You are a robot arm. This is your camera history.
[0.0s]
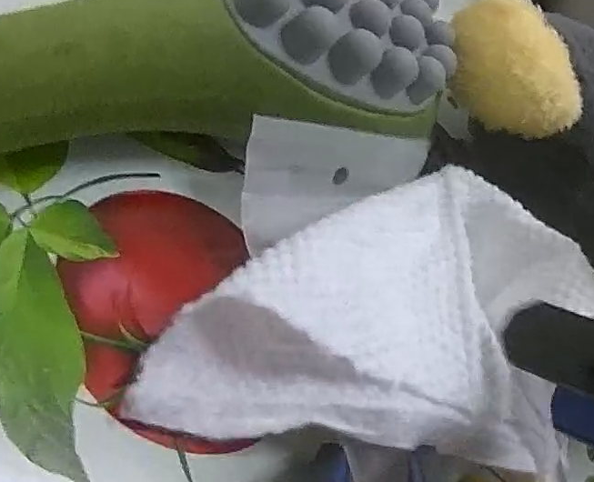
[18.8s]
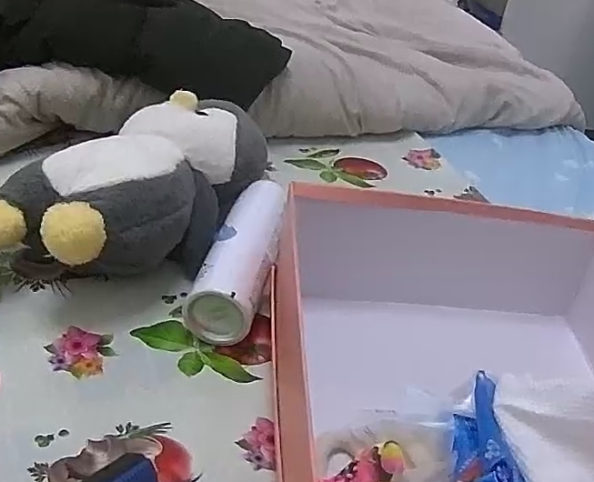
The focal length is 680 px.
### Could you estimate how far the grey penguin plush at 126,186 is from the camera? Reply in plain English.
Close to 554 mm.

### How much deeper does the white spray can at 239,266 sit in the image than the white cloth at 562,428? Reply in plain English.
Close to 160 mm.

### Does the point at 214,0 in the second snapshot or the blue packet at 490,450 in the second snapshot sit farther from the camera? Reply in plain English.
The point at 214,0 in the second snapshot is farther.

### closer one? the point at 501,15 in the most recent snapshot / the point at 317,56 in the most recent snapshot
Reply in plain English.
The closer one is the point at 317,56 in the most recent snapshot.

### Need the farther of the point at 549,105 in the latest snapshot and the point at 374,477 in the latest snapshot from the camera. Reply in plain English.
Probably the point at 549,105 in the latest snapshot.

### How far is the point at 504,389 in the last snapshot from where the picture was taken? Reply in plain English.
It's about 465 mm away.

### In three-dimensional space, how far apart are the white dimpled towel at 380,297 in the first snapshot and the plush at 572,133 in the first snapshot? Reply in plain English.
Straight line: 116 mm.

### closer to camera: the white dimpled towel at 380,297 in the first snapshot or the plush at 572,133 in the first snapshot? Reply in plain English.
Pretty sure it's the white dimpled towel.

